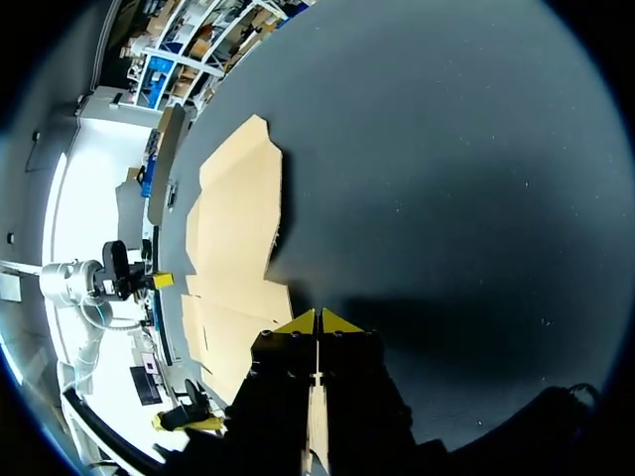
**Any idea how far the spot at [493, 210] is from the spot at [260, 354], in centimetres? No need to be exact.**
I'd say 12cm.

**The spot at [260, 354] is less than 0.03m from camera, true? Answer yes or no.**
no

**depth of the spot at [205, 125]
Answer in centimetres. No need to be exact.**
37cm or so.

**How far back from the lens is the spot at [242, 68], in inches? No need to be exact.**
Roughly 12in from the viewpoint.

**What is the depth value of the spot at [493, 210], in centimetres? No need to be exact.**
7cm, roughly.

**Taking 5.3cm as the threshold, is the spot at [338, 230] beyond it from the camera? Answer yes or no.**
yes

